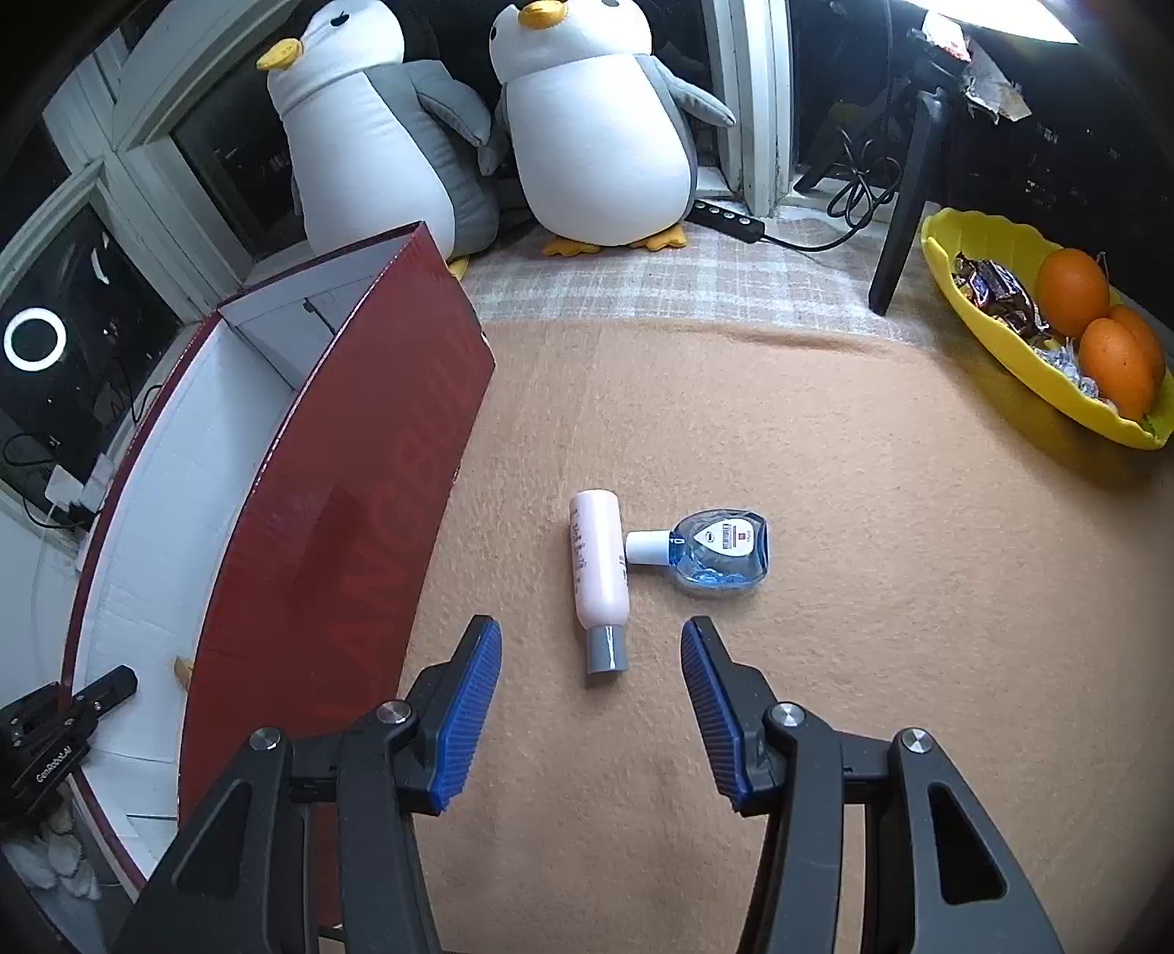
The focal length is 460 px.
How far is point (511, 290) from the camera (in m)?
0.297
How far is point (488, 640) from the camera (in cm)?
10.9
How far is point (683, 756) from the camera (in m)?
0.150
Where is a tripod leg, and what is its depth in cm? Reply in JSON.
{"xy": [915, 187], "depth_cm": 16.4}
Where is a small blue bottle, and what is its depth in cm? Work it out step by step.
Location: (715, 548)
Edge pixels: (625, 550), (767, 550)
Size in pixels = 767 - 625 = 142 px
Actual size ≈ 5.6 cm
Distance from the camera = focal length × actual size / size in pixels = 460 × 5.6 / 142 = 18.1 cm
